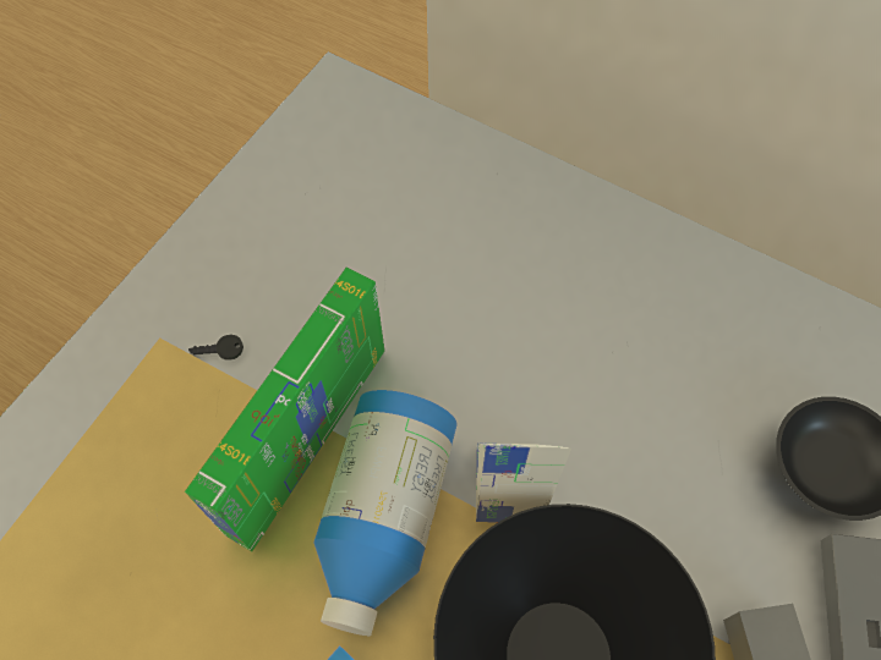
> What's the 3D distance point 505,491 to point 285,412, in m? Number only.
0.133
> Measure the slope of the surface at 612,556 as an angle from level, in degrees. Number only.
57
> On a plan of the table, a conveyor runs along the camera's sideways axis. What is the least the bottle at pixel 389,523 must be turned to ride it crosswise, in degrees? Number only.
15
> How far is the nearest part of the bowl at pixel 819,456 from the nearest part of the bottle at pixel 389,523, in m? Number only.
0.204
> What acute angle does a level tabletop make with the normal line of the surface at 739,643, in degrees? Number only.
0
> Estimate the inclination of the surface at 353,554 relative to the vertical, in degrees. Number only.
53
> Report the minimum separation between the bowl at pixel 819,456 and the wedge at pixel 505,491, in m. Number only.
0.148
